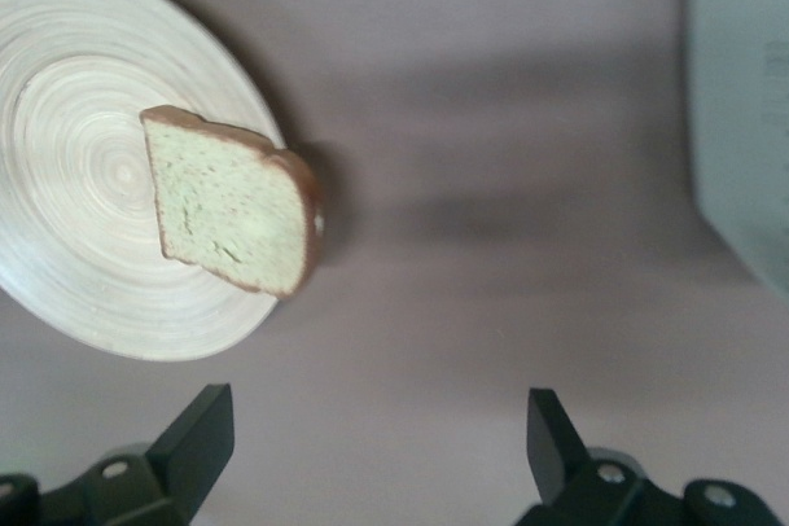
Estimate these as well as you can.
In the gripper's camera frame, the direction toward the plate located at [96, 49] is up.
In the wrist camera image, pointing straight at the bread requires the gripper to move up.
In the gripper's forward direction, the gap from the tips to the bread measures 17 centimeters.
